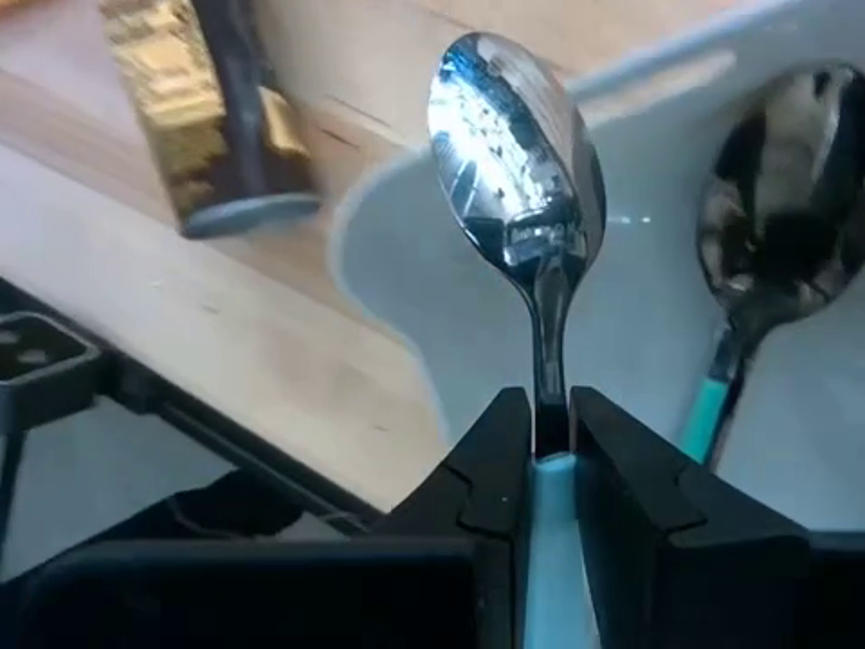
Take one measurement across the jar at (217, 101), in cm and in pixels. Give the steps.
True size ~ 4.7 cm
Opposite edges: (143, 131), (274, 79)
Size in the image = sqrt((274 - 143)**2 + (131 - 79)**2) = 141 px
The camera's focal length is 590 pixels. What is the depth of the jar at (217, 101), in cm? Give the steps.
Depth = focal length * true size / size in the image = 590 * 4.7 / 141 = 19.7 cm
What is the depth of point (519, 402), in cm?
9.8
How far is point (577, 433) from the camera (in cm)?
9.1
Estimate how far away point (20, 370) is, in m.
0.234
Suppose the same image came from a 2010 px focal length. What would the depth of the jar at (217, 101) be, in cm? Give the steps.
Depth = focal length * true size / size in the image = 2010 * 4.7 / 141 = 67.0 cm
